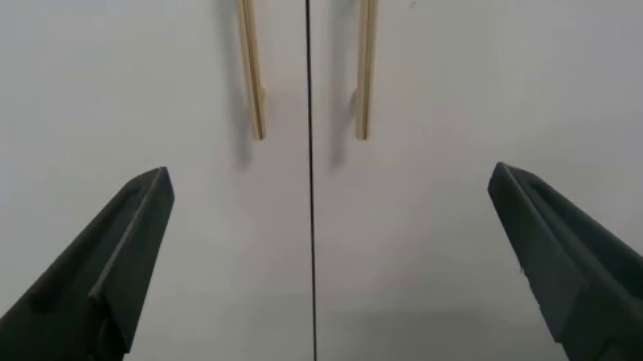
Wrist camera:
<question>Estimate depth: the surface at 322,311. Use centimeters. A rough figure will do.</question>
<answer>That's 51 cm.</answer>
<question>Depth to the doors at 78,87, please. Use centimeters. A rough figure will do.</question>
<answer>The depth is 32 cm.</answer>
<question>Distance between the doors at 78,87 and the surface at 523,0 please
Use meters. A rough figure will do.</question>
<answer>approx 0.32 m</answer>
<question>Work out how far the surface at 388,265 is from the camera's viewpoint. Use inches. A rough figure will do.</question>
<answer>Maybe 18 in.</answer>
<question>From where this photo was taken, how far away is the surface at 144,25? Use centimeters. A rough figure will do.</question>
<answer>About 30 cm.</answer>
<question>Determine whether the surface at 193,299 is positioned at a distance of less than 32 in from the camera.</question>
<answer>Yep</answer>
